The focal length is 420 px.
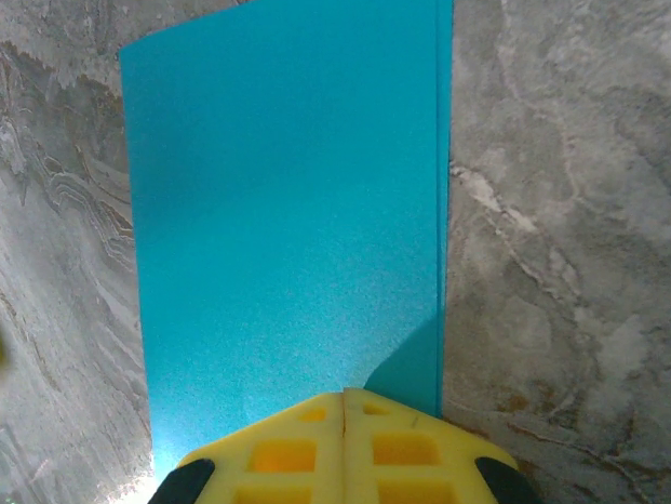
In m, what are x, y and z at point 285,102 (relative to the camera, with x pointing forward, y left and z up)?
(0.092, 0.011, 0.033)

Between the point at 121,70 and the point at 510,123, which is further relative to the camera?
the point at 121,70

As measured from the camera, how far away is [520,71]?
0.210 feet

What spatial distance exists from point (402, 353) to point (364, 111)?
1.88 inches

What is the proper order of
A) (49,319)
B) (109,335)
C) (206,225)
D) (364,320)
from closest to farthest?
(364,320), (206,225), (109,335), (49,319)

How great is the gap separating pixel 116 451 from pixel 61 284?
0.244 feet

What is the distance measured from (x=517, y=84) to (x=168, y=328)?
118 mm

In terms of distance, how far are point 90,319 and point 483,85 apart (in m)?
0.168

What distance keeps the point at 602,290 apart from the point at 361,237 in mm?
43

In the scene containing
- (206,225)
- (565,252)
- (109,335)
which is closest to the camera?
(565,252)

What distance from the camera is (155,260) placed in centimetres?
13.3

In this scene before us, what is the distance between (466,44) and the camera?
2.69 inches

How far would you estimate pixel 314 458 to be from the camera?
6.5cm

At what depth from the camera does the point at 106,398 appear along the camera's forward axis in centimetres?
17.2

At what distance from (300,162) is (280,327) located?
0.040m

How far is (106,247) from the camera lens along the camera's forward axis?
152 mm

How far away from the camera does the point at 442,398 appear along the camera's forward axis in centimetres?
8.0

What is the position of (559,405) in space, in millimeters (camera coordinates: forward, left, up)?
(68, -37, -25)

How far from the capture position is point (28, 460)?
0.821 feet

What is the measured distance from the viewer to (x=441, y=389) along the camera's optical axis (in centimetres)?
8.0

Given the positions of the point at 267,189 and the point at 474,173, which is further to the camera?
the point at 267,189

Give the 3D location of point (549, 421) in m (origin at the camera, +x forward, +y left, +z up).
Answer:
(0.069, -0.036, -0.028)

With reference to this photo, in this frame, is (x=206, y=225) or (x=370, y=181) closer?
(x=370, y=181)
